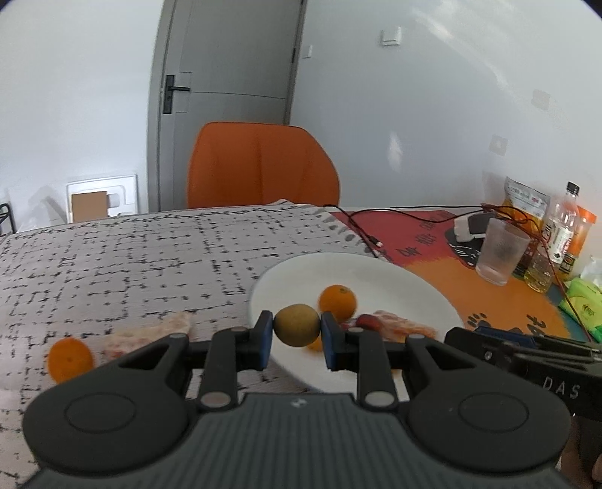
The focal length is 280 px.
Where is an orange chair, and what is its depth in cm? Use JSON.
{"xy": [263, 169], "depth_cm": 80.0}
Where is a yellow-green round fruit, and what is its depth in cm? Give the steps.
Position in the image: (296, 325)
Opposite edges: (297, 304), (297, 347)
Apparent span = 347 - 304 = 43 px
Real span: about 2.2 cm
Distance from the camera = focal length * real span / apparent span = 280 * 2.2 / 43 = 14.3 cm
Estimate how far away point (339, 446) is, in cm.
4.4
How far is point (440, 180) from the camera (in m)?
0.806
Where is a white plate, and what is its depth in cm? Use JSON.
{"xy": [361, 271], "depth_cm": 31.6}
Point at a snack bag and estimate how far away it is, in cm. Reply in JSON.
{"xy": [525, 199], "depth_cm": 51.4}
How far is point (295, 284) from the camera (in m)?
0.284
